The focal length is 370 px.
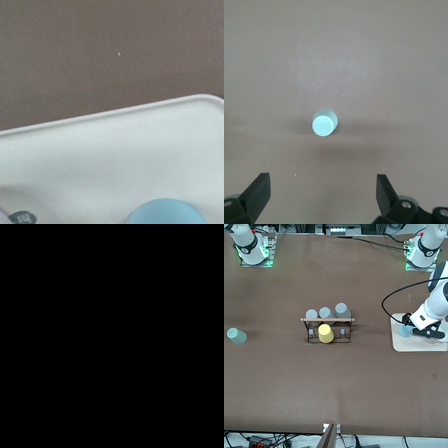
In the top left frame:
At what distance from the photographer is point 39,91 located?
32.2 cm

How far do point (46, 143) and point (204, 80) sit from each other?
0.459ft

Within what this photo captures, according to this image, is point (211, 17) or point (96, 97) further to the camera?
point (96, 97)

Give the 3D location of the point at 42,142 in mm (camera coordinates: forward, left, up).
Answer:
(322, 56, -26)

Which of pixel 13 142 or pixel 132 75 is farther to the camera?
pixel 13 142

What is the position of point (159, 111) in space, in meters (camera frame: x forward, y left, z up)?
(0.301, -0.038, 0.000)

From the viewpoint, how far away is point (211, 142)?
29.4 cm

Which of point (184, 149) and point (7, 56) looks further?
point (7, 56)

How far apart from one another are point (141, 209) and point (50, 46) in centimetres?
15.0

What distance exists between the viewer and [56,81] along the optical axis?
0.319 m

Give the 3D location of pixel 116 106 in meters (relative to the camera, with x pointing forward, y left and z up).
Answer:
(0.310, -0.004, 0.004)

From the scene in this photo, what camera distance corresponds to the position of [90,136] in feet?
1.029

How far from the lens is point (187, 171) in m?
0.299

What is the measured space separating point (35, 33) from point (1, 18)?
2.8cm

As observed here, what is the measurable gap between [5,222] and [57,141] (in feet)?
0.260

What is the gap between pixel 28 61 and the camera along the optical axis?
0.322 meters

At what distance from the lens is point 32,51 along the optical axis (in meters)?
0.321

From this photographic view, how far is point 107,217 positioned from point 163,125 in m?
0.092

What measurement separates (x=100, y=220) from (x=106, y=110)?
0.307 ft

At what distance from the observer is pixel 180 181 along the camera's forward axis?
0.987ft

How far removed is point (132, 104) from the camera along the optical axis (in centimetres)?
30.8
